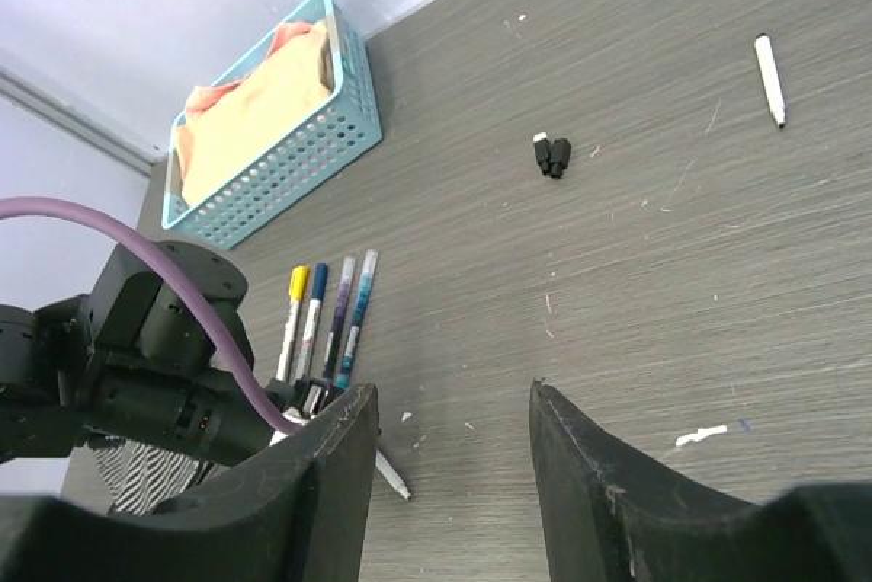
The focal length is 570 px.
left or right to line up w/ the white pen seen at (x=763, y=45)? right
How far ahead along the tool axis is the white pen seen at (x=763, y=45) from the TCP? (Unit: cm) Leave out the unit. 33.9
